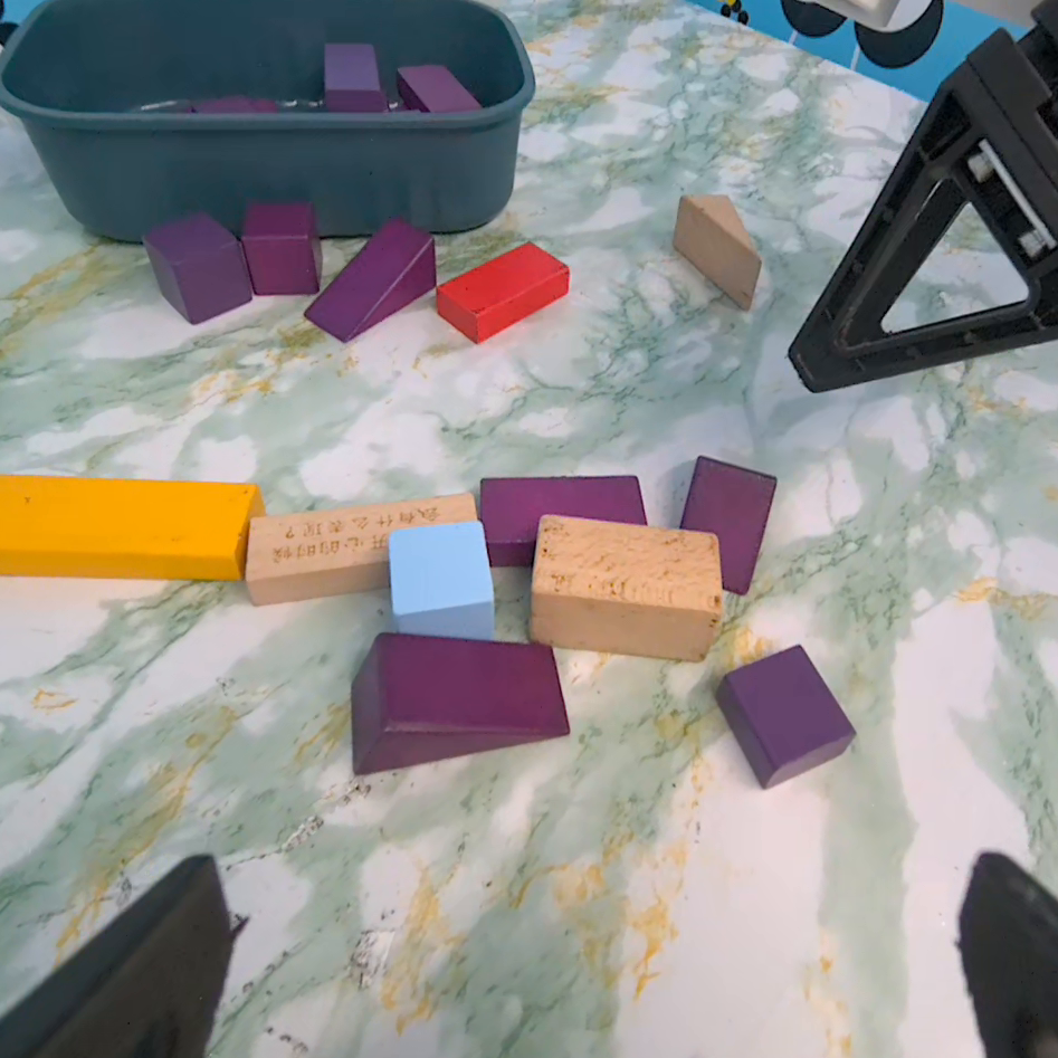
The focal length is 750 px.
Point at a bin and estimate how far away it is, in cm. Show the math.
Pixel: (270, 159)
Endpoints: (13, 116), (529, 102)
Size in the image = √((529 − 13)² + (116 − 102)²) = 516 px
Actual size ≈ 22.2 cm
Depth = focal length × actual size / size in the image = 750 × 22.2 / 516 = 32.3 cm
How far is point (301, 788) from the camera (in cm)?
21.3
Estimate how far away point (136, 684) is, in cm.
22.9
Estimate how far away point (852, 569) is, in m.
0.29
